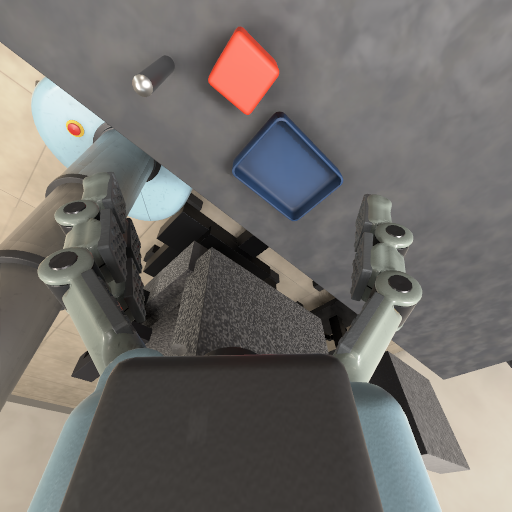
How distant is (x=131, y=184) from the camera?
0.684 m

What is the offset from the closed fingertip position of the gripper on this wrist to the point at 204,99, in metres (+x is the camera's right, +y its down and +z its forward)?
(-0.052, -0.151, 0.165)

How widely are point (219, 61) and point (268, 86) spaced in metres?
0.048

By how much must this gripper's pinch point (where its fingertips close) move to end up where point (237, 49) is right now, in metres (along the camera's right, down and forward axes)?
(-0.010, -0.154, 0.094)

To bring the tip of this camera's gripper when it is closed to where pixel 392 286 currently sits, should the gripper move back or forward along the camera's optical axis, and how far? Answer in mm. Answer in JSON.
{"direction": "back", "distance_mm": 51}

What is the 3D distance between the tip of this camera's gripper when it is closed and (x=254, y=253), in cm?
116.6

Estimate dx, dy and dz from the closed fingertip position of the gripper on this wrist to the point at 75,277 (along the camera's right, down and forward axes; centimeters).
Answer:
(-4.6, 3.0, -6.4)

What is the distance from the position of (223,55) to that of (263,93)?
0.046 metres

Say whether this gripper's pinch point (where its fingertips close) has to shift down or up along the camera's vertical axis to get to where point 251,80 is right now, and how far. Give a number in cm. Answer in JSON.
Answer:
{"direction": "up", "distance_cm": 13.7}

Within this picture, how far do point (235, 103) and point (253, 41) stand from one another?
5.2 cm

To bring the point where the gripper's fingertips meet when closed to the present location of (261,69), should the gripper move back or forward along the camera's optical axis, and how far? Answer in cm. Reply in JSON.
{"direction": "forward", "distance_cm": 10.4}

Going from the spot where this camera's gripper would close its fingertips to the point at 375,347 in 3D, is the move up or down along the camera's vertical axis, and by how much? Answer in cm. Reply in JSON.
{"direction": "down", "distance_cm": 5.1}

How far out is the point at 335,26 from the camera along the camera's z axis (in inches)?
10.52

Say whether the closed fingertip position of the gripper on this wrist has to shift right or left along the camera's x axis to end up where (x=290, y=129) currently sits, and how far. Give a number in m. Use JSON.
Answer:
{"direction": "right", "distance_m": 0.047}

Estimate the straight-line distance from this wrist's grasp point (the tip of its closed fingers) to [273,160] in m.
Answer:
0.234

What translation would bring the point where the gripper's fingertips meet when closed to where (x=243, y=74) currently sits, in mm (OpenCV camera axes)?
(-6, -141, 107)

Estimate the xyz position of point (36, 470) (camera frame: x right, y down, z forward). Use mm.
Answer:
(-2233, 2182, 2809)

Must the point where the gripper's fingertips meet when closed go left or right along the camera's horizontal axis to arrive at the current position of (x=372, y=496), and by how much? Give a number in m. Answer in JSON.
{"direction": "right", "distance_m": 0.017}

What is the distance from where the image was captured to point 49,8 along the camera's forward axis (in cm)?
25.5

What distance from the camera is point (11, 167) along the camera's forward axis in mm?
1142
